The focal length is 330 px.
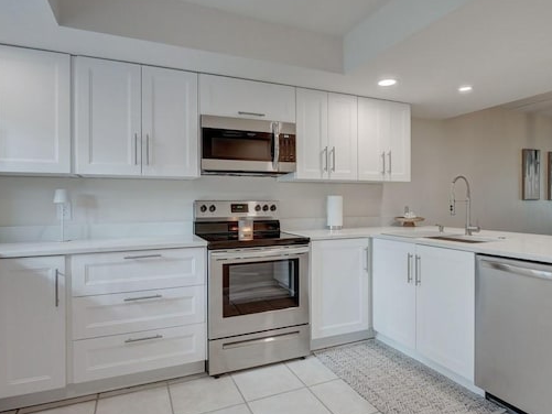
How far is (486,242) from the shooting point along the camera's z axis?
7.03ft

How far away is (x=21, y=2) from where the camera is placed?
5.45 ft

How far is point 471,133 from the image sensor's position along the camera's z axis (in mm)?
4136

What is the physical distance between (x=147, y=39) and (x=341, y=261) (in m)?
2.09

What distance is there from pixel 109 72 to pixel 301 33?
53.5 inches

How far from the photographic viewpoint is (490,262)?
1883 millimetres

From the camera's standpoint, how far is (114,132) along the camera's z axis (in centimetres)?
232

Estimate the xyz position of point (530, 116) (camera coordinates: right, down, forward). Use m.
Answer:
(3.78, -1.35, 4.74)

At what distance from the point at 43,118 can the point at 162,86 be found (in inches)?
30.5

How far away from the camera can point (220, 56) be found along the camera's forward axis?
2207 mm

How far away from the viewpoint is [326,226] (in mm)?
3345

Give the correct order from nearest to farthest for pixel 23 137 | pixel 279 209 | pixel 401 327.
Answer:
1. pixel 23 137
2. pixel 401 327
3. pixel 279 209

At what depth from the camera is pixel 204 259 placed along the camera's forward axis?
2.33 m

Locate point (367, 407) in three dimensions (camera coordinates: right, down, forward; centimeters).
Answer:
(54, 118, 193)

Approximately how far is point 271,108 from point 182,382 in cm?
215

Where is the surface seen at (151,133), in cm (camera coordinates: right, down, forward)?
(-89, -53, 241)

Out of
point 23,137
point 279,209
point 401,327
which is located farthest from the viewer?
point 279,209

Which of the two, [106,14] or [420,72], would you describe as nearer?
[106,14]

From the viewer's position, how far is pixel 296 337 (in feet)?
8.34

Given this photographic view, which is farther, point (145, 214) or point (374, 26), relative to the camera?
point (145, 214)

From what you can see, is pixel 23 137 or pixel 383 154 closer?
pixel 23 137

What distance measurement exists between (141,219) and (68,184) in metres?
0.56

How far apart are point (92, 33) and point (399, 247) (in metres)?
2.49
